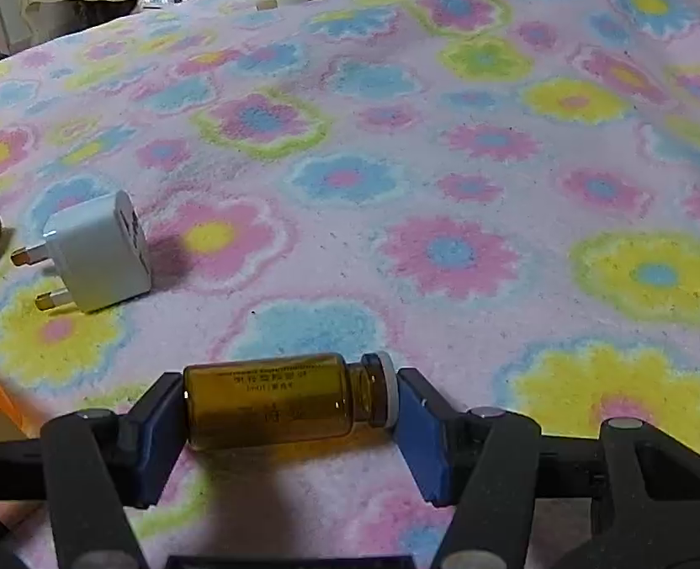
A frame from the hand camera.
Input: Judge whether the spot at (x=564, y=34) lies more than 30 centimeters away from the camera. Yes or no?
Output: yes
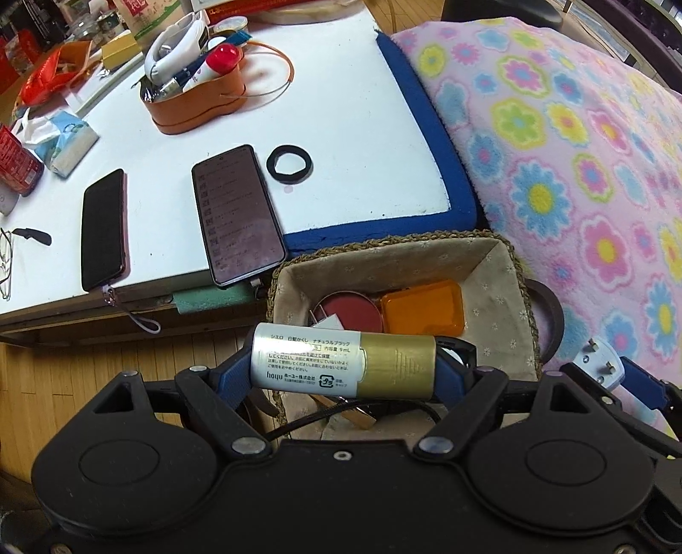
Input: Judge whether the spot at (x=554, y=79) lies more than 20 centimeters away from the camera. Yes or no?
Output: yes
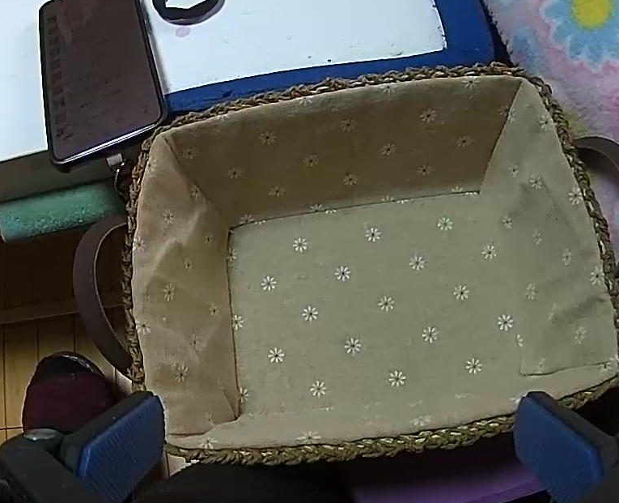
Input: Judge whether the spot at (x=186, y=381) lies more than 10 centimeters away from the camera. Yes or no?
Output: yes
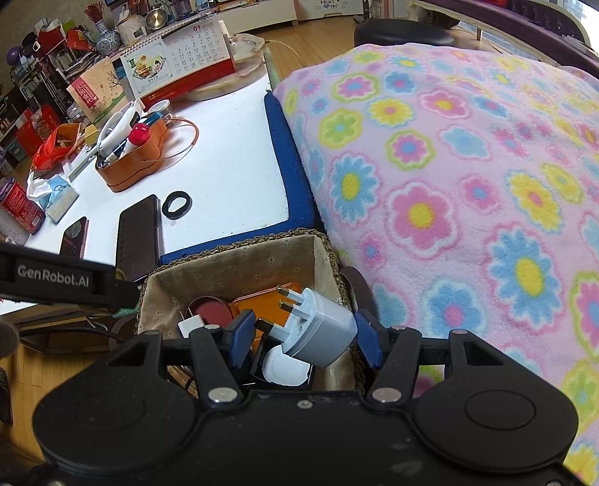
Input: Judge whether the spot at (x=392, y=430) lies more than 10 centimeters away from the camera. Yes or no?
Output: no
